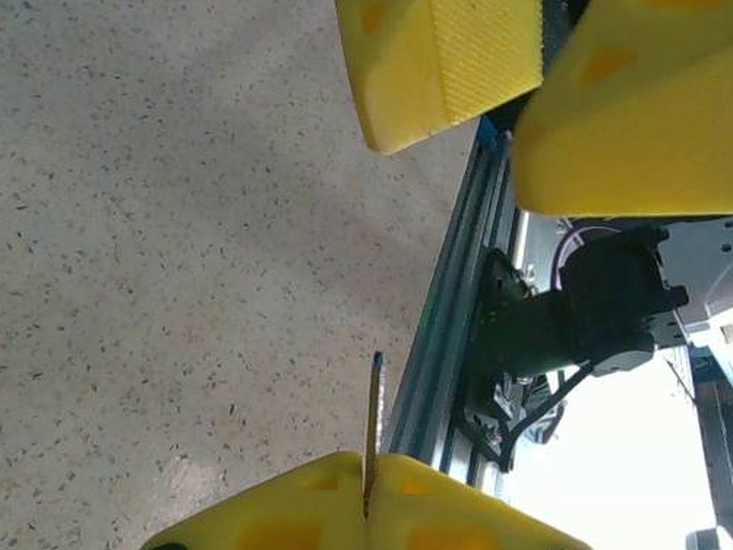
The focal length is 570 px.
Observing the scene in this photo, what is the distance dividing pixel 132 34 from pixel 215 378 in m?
0.189

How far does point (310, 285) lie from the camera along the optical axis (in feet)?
1.112

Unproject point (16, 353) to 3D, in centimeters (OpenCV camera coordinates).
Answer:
(-13.0, 2.9, 20.7)

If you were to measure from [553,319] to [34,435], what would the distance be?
338 millimetres

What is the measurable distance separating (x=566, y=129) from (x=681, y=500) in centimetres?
80.4

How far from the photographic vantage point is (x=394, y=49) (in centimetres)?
8.6

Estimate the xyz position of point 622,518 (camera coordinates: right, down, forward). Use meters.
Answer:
(0.254, 0.242, 0.564)

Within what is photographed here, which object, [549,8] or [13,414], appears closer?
[549,8]

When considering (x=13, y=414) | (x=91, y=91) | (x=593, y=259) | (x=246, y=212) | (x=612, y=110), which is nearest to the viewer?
(x=612, y=110)

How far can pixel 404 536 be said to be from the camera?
6.6 cm

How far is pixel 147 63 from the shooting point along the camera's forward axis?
302 mm

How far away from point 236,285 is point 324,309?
63 millimetres

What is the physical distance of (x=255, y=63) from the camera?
37.2cm

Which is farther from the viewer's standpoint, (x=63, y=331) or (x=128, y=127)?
(x=128, y=127)

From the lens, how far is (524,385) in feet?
1.546

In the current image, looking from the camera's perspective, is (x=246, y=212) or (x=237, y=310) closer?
(x=237, y=310)

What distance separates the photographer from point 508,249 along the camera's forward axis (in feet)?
1.899

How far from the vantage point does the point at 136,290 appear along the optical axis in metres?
0.253

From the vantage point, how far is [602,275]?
1.283 feet

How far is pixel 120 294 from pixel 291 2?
11.36 inches

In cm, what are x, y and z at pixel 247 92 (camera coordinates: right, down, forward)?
(-7.5, -11.4, 35.7)

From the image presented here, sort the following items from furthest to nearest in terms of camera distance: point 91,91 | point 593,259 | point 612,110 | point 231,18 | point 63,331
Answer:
1. point 593,259
2. point 231,18
3. point 91,91
4. point 63,331
5. point 612,110

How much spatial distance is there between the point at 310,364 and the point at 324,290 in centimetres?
5.1
